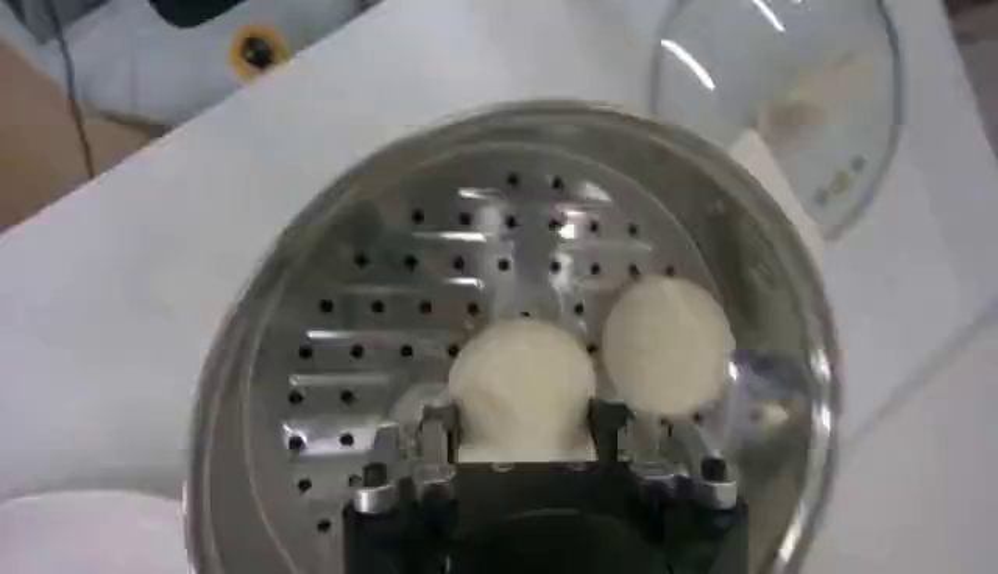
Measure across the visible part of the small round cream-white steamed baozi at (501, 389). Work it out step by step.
Actual size ≈ 5.3 cm
Endpoints: (449, 389), (594, 389)
Apparent size = 594 - 449 = 145 px
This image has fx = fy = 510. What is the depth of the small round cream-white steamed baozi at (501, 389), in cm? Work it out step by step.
Distance = focal length * actual size / apparent size = 510 * 5.3 / 145 = 18.6 cm
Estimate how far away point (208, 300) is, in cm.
36.7
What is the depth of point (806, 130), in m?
0.463
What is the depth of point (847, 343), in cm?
53.4
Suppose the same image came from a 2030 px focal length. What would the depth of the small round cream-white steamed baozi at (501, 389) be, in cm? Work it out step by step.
Distance = focal length * actual size / apparent size = 2030 * 5.3 / 145 = 74.2 cm
